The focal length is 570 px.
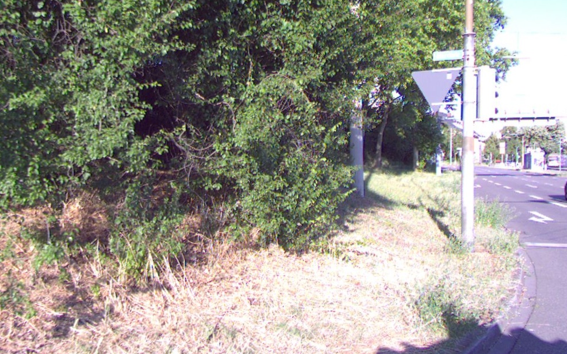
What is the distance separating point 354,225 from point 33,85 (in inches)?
274

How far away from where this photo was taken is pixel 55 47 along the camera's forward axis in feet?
13.4

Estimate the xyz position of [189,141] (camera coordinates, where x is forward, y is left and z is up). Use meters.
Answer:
(6.39, 1.06, 0.38)

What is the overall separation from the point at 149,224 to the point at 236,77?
192cm

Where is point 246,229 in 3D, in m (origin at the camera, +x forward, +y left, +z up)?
(6.55, 0.43, -0.58)

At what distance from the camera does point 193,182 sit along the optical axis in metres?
6.10

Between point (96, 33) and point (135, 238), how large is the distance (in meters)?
1.78

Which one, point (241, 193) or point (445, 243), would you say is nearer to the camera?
point (241, 193)

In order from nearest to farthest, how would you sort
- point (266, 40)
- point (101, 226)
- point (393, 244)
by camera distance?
point (101, 226) → point (266, 40) → point (393, 244)

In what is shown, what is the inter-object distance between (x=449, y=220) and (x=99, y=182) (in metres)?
11.2

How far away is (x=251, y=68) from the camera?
5.83 metres

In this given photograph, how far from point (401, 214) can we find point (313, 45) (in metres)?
7.80

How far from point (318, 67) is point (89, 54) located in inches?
124

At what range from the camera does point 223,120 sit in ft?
18.7

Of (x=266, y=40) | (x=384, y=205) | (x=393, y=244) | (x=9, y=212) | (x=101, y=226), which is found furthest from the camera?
(x=384, y=205)

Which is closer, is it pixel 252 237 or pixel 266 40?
pixel 266 40

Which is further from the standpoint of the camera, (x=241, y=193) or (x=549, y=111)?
(x=549, y=111)

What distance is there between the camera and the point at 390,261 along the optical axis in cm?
799

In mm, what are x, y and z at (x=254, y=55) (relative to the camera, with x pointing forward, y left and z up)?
(6546, 331, 1333)

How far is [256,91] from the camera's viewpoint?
224 inches

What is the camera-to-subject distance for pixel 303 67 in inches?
231

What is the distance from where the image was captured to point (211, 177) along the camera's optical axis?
5.98 metres

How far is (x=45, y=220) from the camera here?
4586 mm
